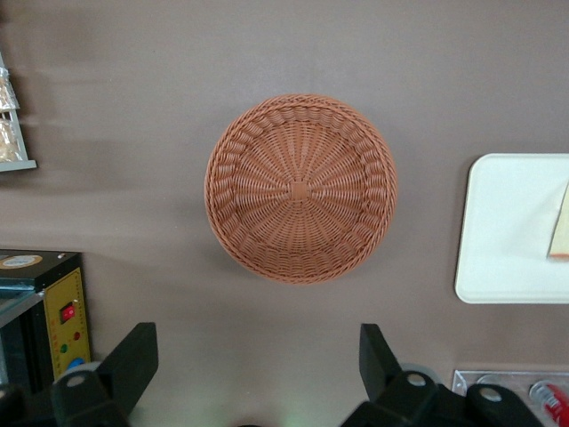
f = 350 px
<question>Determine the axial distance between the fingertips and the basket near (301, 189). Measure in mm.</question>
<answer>411</answer>
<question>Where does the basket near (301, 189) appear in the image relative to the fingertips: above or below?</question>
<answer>above</answer>
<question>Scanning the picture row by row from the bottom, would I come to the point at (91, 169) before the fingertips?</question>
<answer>no</answer>
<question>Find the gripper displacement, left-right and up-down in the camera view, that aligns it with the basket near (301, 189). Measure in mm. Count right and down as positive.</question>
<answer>39, -32</answer>
